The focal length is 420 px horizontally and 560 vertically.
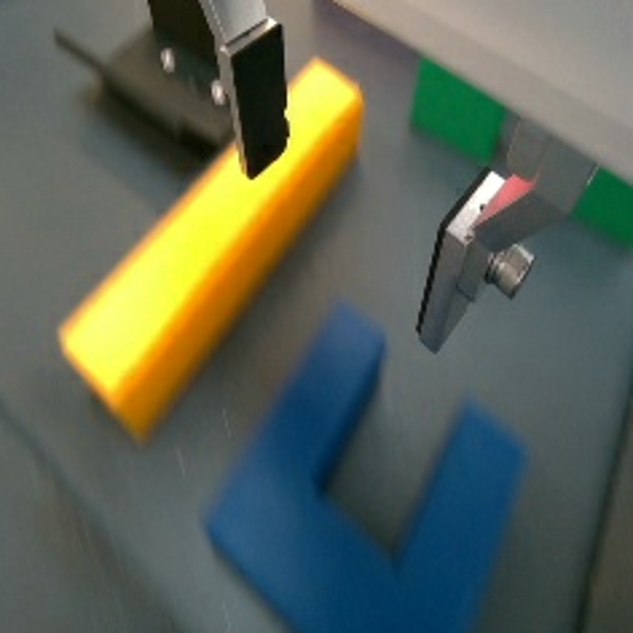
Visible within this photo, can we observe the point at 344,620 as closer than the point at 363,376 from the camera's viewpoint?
Yes

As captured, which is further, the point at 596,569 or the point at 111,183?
the point at 111,183

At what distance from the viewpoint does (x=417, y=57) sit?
1.120 ft

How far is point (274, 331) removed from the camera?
0.23 meters

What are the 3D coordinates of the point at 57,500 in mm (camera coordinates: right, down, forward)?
(-116, 62, 187)

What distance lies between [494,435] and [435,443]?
0.04m

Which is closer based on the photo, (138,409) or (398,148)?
(138,409)

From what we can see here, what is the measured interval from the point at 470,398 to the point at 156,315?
16.1cm

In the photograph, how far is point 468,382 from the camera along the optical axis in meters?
0.22

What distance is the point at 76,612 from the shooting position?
15.7cm

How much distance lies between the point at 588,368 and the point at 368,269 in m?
0.13

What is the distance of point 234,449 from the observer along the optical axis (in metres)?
0.21

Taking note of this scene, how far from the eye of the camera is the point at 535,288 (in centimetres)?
25.0

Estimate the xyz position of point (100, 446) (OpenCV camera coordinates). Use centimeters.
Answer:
(-10.7, 4.9, 20.8)

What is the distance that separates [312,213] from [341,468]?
12.6 cm

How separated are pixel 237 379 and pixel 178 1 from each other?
228 millimetres

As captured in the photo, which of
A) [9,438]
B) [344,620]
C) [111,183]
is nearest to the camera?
[344,620]

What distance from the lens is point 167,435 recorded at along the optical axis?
0.690 ft

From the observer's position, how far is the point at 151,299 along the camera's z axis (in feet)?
0.65

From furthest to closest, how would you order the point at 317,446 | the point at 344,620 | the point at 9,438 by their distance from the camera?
1. the point at 9,438
2. the point at 317,446
3. the point at 344,620

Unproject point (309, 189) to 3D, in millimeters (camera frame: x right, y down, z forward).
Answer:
(-4, -58, 256)

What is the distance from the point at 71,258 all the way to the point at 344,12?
0.893 ft

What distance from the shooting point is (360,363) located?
0.637 feet
